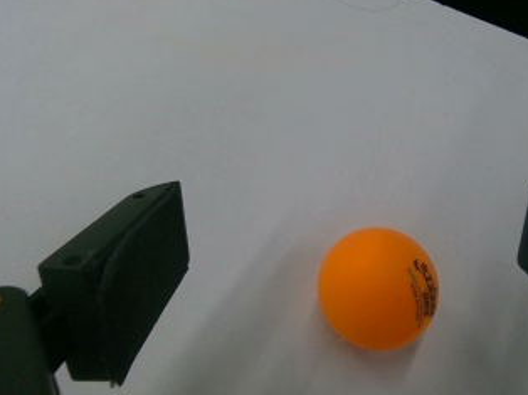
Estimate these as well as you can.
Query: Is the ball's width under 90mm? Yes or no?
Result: Yes
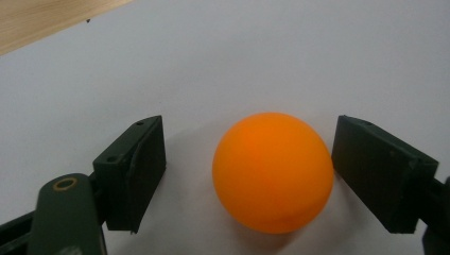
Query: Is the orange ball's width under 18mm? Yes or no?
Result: No
